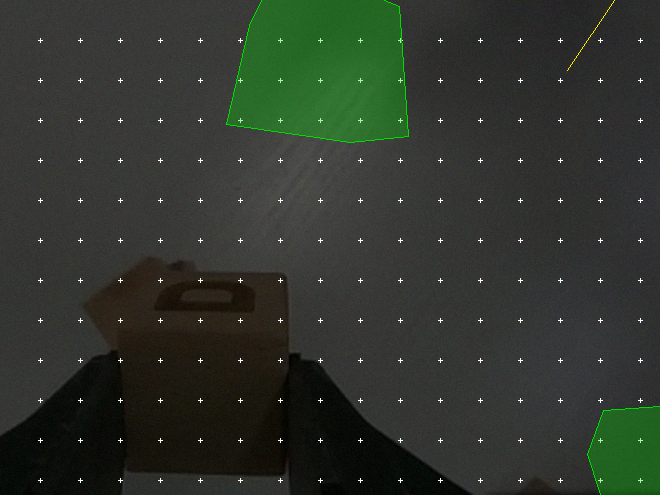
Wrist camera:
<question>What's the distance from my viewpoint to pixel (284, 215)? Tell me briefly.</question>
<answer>It's about 16.5 inches away.</answer>
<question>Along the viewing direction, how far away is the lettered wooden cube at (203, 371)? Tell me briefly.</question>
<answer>Roughly 5.4 inches from the viewpoint.</answer>
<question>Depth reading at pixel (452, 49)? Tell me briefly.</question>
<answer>Approximately 16.9 inches.</answer>
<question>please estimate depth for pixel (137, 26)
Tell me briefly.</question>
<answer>I'd say 16.3 inches.</answer>
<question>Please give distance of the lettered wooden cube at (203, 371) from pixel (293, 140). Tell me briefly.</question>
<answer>It comes to 11.6 inches.</answer>
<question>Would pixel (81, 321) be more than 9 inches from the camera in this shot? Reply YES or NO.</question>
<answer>YES</answer>
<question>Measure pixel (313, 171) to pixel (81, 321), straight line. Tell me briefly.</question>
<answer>Roughly 5.8 inches.</answer>
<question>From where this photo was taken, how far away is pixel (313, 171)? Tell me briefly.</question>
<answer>16.6 inches, roughly.</answer>
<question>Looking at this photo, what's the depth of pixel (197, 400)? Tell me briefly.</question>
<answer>Estimated at 5.4 inches.</answer>
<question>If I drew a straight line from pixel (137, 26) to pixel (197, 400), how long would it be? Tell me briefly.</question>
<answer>Roughly 12.7 inches in a straight line.</answer>
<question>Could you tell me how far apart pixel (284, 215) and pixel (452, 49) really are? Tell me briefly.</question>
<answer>Roughly 4.9 inches.</answer>
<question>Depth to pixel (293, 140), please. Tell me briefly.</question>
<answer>About 16.5 inches from the camera.</answer>
